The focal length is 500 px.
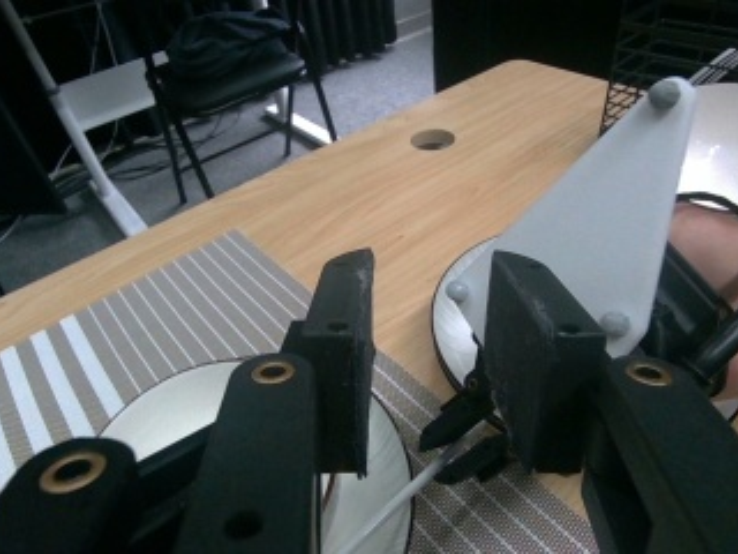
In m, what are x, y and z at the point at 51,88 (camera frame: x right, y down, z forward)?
(-0.949, -0.563, 1.521)

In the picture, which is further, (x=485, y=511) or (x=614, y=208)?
(x=485, y=511)

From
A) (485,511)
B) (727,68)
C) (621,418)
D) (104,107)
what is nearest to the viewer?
(621,418)

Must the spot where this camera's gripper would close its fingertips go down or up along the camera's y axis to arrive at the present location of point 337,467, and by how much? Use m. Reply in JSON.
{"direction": "down", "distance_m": 0.023}

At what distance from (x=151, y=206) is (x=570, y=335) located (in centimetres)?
185.4

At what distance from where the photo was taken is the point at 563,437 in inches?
3.00

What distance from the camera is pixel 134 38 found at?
1811mm

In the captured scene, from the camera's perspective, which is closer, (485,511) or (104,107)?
(485,511)

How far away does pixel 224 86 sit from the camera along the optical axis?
129.4cm

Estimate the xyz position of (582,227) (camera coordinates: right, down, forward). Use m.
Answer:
(0.055, -0.013, 0.128)

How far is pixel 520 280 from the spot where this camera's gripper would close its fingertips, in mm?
29

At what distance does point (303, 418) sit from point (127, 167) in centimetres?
216.2

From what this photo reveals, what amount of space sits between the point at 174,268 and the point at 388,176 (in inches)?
8.83

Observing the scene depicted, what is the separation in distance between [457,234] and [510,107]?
255mm

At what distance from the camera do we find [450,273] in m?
0.333

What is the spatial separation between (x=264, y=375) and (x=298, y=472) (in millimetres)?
20

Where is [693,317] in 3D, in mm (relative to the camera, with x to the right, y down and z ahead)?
(102, 13, 153)

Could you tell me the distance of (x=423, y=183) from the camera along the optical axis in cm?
49.6

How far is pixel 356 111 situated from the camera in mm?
2093

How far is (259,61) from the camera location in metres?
1.361

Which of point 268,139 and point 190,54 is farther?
point 268,139

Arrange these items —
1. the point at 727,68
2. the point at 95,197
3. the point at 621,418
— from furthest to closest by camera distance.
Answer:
the point at 95,197 > the point at 727,68 > the point at 621,418

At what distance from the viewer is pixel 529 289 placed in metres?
0.086

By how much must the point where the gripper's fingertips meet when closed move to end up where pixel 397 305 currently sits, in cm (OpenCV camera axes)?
(0.9, 1.4, 26.4)

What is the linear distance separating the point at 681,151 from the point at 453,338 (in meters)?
0.210

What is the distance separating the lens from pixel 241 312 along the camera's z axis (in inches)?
15.41

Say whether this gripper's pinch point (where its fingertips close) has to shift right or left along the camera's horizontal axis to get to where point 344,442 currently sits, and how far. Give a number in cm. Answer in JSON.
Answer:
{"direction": "left", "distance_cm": 1.7}
